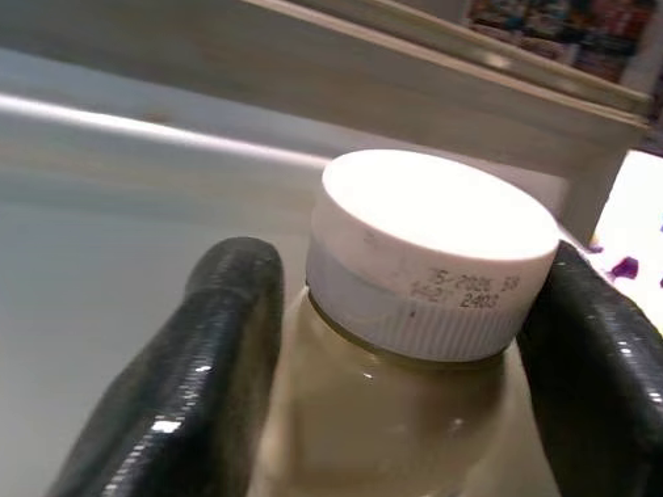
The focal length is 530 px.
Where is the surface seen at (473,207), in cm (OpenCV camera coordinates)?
(2.3, -0.7, 8.4)

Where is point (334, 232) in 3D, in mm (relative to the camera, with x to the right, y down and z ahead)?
(0, -2, 75)

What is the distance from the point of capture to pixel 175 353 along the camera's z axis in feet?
0.21

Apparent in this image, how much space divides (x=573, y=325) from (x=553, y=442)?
1.9cm

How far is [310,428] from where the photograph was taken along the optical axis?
0.09 meters

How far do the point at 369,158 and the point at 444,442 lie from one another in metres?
0.05

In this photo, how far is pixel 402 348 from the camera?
7.6 centimetres

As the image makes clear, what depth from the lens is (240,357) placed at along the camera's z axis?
0.223 ft

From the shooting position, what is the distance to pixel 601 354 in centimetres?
6.7

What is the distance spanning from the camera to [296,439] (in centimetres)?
8.8

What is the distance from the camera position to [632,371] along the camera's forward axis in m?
0.06

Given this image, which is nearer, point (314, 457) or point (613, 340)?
point (613, 340)

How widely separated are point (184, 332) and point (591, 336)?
0.175 ft

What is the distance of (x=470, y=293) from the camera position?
0.07 m

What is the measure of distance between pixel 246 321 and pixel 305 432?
0.084 ft

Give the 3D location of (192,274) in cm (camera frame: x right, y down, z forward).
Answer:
(-2.2, 0.4, 8.3)

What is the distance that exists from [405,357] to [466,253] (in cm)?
1.8

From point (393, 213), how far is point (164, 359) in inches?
1.43

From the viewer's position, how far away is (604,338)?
6.7 cm
